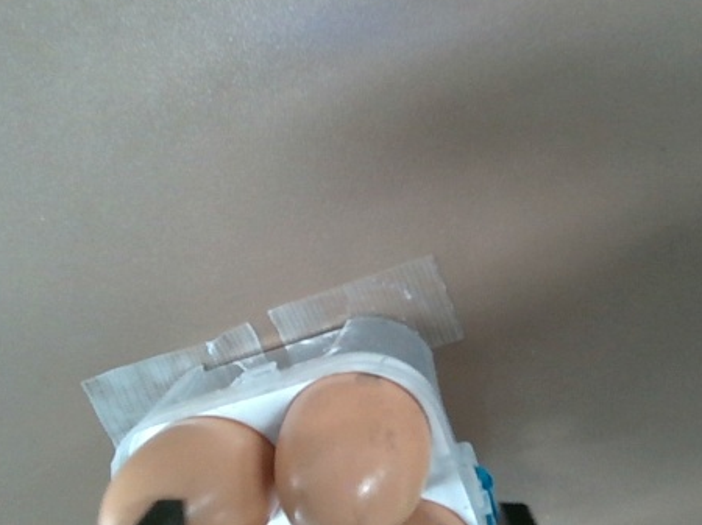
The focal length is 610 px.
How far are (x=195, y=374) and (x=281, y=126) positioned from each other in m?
0.09

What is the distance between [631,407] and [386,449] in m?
0.10

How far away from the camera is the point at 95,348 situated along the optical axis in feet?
0.68

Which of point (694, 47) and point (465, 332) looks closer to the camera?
point (694, 47)

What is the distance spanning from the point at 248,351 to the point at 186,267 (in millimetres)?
34

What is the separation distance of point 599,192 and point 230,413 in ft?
0.41

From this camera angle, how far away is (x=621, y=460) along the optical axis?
198 mm

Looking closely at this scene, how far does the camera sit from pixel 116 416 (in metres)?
0.21

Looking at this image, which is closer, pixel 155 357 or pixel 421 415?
pixel 421 415

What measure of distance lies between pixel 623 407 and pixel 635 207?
0.07 m

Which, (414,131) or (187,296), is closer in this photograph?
(414,131)

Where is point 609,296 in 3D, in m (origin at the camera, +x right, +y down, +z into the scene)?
(0.080, 0.011, 0.183)

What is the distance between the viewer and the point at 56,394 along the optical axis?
0.21 m

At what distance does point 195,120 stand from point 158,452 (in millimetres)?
94

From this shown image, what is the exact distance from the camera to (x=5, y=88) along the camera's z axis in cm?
18.4

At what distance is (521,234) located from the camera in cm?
18.0

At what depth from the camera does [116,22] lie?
0.18m

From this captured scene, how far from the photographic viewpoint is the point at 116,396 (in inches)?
8.31

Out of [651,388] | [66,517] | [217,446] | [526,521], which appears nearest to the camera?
[526,521]

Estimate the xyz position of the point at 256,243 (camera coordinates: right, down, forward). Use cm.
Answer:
(-2.9, -0.6, 19.0)

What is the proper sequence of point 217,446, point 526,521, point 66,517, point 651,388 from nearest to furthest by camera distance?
1. point 526,521
2. point 217,446
3. point 651,388
4. point 66,517

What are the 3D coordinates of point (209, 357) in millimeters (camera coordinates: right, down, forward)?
(-47, 32, 203)

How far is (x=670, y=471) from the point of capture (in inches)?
7.79
